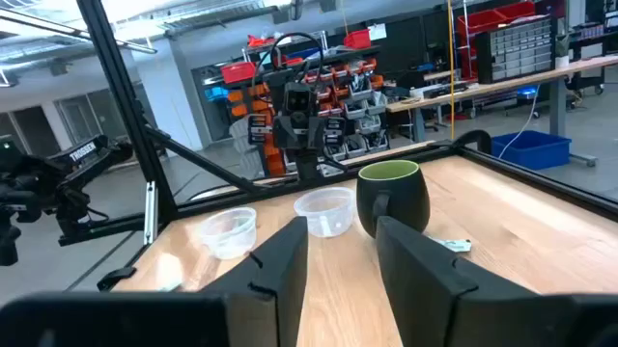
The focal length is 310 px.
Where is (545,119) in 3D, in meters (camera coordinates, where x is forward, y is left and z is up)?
(3.409, -2.583, 0.622)

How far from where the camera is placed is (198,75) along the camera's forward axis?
16.631ft

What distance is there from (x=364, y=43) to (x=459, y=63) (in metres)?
2.177

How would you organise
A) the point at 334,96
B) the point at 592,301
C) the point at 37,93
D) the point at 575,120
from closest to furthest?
the point at 592,301, the point at 334,96, the point at 575,120, the point at 37,93

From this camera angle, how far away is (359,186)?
1.385ft

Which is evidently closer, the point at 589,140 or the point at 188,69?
the point at 589,140

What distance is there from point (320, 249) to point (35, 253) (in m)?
4.154

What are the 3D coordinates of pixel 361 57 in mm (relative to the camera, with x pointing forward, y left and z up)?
(2136, -349, 810)

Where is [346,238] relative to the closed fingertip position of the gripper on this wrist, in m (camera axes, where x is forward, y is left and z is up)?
(0.387, -0.046, -0.082)

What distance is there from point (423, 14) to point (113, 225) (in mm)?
4269

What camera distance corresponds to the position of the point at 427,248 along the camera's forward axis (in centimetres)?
7.8

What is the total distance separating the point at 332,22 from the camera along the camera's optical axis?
4.510 metres

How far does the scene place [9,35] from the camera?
3.961 metres

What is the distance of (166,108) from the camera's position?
5.176 meters

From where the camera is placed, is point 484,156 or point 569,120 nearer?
point 484,156

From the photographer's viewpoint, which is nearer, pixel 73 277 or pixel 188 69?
pixel 73 277

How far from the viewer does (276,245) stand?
79 mm

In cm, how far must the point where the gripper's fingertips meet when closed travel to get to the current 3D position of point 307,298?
30.0

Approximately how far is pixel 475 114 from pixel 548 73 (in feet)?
7.549

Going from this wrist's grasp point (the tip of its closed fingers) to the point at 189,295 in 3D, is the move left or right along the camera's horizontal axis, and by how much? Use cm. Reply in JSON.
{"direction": "left", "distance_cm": 2.4}

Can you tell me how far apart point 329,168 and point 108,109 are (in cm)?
529.1

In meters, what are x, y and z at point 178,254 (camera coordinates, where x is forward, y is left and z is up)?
(0.571, 0.243, -0.146)

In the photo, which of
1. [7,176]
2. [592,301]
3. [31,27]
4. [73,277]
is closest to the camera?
[592,301]

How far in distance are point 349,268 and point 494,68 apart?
2445mm

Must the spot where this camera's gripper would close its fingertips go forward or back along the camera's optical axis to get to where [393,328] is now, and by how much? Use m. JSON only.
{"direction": "forward", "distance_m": 0.199}

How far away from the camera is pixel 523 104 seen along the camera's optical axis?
4.138m

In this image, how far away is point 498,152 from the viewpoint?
103.21 inches
